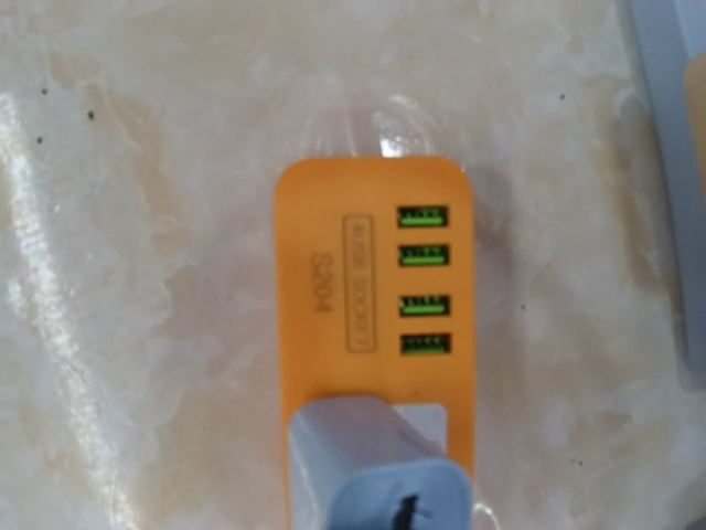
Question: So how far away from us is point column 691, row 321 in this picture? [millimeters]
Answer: 164

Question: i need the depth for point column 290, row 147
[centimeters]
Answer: 16.3

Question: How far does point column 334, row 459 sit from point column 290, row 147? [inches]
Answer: 3.7

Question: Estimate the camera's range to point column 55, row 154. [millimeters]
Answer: 160

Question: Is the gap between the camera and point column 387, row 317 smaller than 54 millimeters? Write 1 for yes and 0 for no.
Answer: 0

